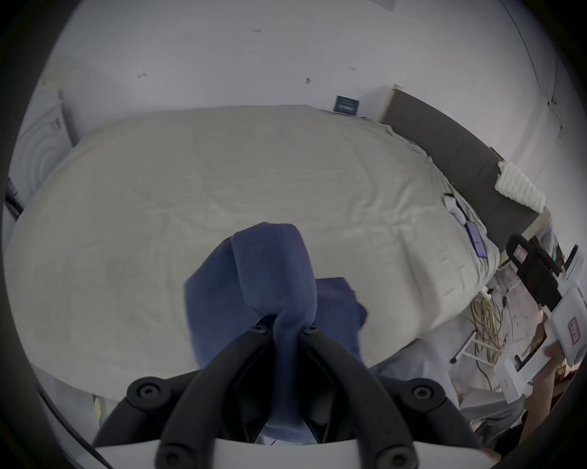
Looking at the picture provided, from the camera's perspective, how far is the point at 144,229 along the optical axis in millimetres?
257

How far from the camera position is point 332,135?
65.9 centimetres

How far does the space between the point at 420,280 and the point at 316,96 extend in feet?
3.745

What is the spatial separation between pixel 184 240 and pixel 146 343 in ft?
0.564

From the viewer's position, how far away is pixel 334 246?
1.089 ft

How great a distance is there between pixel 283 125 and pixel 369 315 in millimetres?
674

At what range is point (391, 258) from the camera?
1.137 feet

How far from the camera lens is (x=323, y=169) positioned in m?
0.474

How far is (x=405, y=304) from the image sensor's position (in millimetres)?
293

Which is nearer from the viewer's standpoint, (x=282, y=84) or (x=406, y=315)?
(x=406, y=315)

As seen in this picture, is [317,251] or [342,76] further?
[342,76]

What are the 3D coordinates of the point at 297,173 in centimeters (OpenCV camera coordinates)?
(1.0, -14.8, 43.6)

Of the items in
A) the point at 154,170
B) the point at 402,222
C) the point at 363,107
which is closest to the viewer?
the point at 154,170

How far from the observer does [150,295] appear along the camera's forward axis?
0.203 metres

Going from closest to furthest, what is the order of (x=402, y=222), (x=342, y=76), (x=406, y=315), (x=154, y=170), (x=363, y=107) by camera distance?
(x=406, y=315) < (x=154, y=170) < (x=402, y=222) < (x=342, y=76) < (x=363, y=107)

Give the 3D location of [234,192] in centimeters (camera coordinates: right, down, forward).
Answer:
(-11.8, -8.5, 35.4)

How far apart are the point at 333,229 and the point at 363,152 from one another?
42.8cm

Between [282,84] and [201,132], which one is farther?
[282,84]

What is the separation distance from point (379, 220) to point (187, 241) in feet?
1.301

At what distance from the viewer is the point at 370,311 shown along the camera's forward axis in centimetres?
27.3

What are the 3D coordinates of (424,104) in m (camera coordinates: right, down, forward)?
(0.745, -0.733, 0.706)

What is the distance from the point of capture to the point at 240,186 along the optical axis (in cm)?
36.9

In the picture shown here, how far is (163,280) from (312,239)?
0.254m
